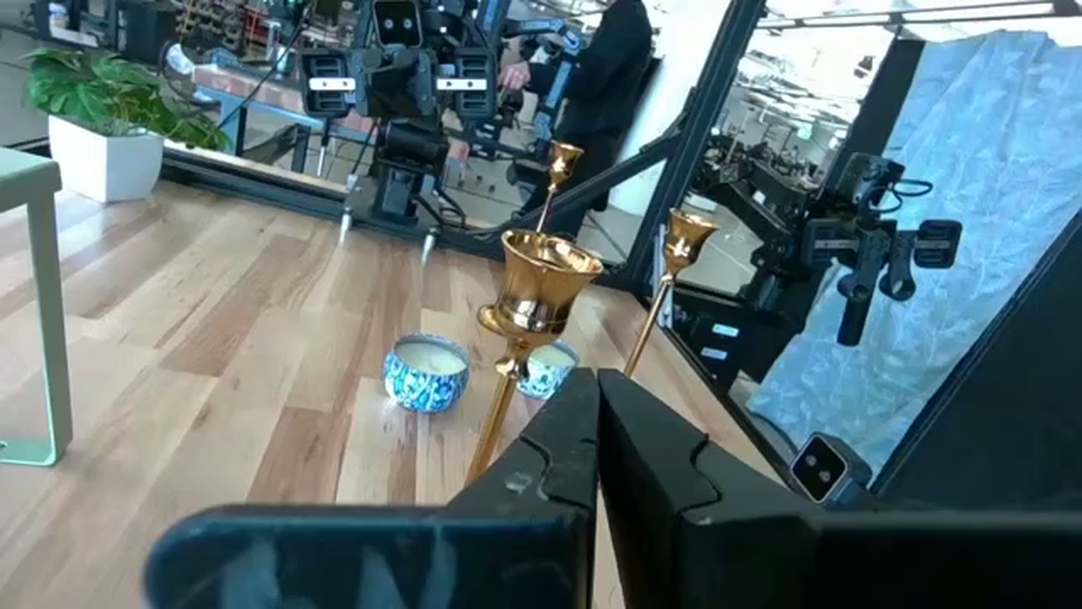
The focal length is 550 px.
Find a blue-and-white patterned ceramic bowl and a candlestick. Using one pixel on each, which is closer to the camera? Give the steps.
Blue-and-white patterned ceramic bowl: pixel (423, 388), depth ~ 38.7 cm
Candlestick: pixel (688, 234), depth ~ 33.3 cm
Compare the depths: 33.3 < 38.7
Closer: candlestick
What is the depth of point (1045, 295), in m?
1.879
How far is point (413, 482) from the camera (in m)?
0.335
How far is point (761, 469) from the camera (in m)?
0.482
